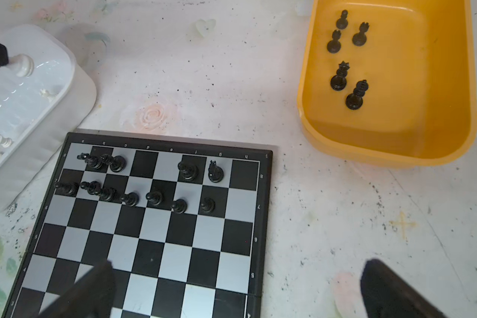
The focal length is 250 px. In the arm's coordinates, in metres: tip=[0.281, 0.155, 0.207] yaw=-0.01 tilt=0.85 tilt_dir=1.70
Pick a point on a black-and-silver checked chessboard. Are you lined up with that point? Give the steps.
Black-and-silver checked chessboard: pixel (186, 261)
Spot straight below the gripper: (263, 248)
Offset right in the image ≈ -0.083 m
Offset up in the image ≈ -0.012 m
Image right, in the arm's axes = (cos(yaw), sin(yaw)) = (cos(-0.01), sin(-0.01)) = (1.000, -0.010)
Image up, in the arm's axes = (-sin(yaw), cos(yaw)) = (0.010, 1.000)
Move = offset right × image right + offset up × image up = -0.083 × (1.000, -0.010) + (-0.012) × (0.010, 1.000) = (-0.083, -0.011) m
Target = tip + move = (0.281, 0.155) + (-0.083, -0.011) = (0.198, 0.144) m
Distance to move = √((-0.083)² + (-0.011)²) = 0.084 m
Lined up (within 0.02 m)? 0.084 ≥ 0.02, so no
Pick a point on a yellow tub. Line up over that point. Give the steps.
Yellow tub: pixel (412, 126)
Spot straight below the gripper: (263, 248)
Offset right in the image ≈ 0.182 m
Offset up in the image ≈ 0.123 m
Image right, in the arm's axes = (cos(yaw), sin(yaw)) = (cos(-0.01), sin(-0.01)) = (1.000, -0.010)
Image up, in the arm's axes = (-sin(yaw), cos(yaw)) = (0.010, 1.000)
Move = offset right × image right + offset up × image up = 0.182 × (1.000, -0.010) + 0.123 × (0.010, 1.000) = (0.183, 0.121) m
Target = tip + move = (0.281, 0.155) + (0.183, 0.121) = (0.464, 0.276) m
Distance to move = √(0.183² + 0.121²) = 0.219 m
Lined up already (within 0.02 m)? 0.219 ≥ 0.02, so no
